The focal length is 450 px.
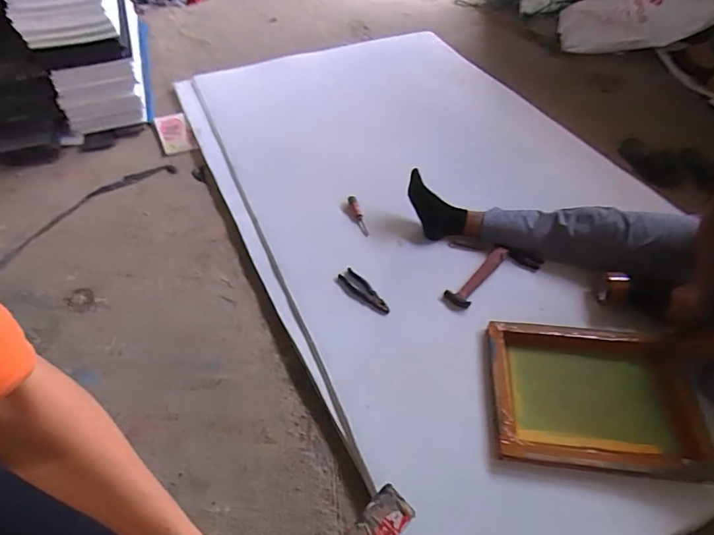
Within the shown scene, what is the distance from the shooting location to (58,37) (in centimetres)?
154.7

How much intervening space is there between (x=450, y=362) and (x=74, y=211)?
1395mm

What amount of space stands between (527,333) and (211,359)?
85.2cm

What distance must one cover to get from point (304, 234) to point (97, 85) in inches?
39.13

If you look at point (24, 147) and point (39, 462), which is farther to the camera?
point (24, 147)

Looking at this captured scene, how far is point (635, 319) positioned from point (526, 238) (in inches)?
14.63

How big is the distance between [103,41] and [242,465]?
1510mm

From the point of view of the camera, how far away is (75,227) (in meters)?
1.55

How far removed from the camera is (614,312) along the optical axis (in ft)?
4.07

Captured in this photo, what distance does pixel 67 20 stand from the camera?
153.0 centimetres

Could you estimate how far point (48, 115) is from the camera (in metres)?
1.76

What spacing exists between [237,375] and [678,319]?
1.14m

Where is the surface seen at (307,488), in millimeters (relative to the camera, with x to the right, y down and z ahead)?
(-110, 488, 1001)

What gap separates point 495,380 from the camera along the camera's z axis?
42.71 inches

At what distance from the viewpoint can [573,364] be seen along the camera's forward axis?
118.3 cm

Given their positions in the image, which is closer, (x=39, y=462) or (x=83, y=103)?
(x=39, y=462)

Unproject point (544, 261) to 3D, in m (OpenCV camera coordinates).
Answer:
(0.571, -0.019, 1.379)

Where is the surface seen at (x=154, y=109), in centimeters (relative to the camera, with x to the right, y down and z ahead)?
(-88.9, -69.5, 199.4)

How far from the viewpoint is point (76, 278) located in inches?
54.89

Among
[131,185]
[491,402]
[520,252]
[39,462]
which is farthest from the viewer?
[131,185]

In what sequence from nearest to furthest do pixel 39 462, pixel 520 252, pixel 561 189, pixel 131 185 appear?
pixel 39 462 → pixel 520 252 → pixel 131 185 → pixel 561 189

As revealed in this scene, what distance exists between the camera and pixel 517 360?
1.22 metres
